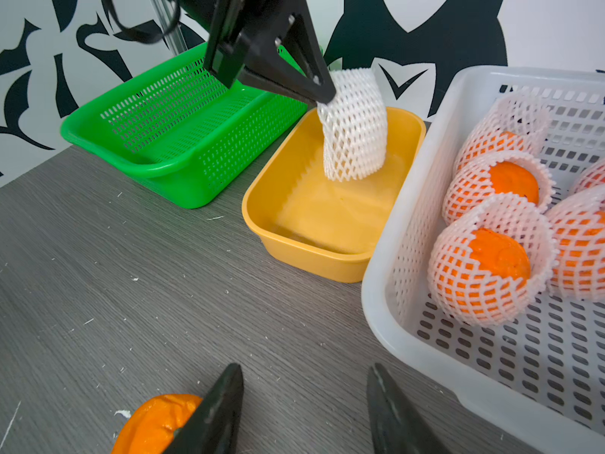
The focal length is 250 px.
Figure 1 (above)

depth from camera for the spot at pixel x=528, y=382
7.6 inches
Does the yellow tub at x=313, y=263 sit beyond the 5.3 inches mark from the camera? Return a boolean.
true
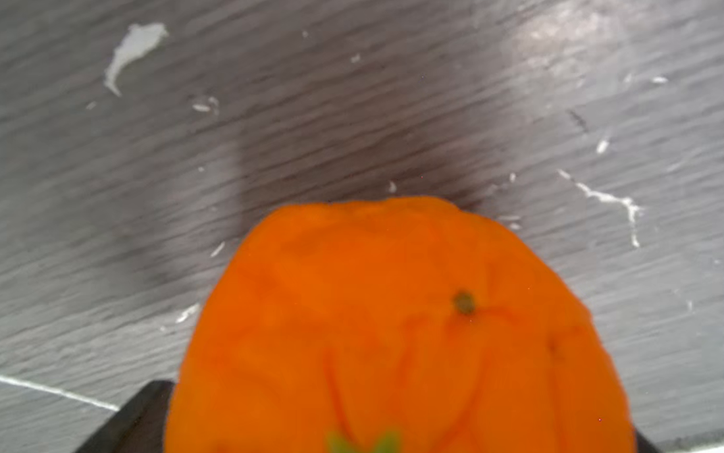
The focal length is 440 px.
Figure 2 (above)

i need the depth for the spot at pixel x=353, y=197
3.6 inches
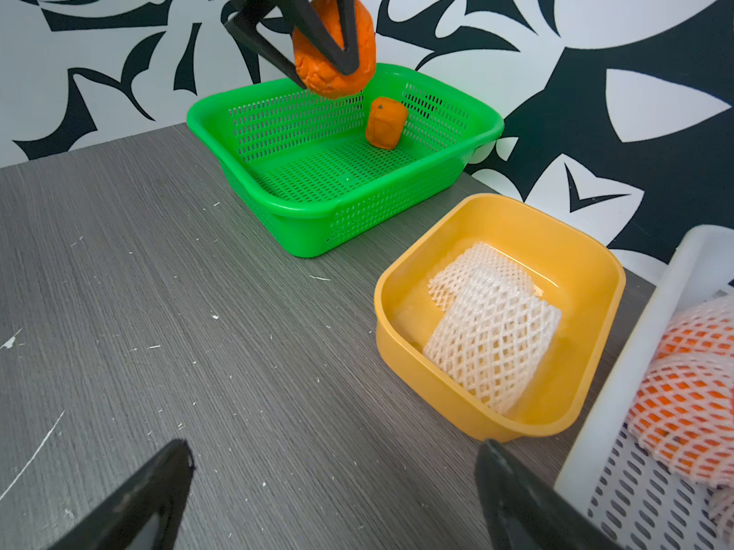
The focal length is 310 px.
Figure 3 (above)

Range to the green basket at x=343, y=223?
13.0 inches
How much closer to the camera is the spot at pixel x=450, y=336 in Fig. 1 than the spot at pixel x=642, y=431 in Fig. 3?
1.4 inches
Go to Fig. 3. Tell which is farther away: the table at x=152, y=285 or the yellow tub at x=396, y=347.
the table
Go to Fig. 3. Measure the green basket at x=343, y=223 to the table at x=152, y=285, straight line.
8.4 inches
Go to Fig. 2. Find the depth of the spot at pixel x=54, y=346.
4.6 inches
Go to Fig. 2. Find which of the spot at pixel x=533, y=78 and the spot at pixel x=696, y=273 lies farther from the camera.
the spot at pixel x=696, y=273
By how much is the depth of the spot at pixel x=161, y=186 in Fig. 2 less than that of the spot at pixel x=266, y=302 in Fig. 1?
7.1 inches
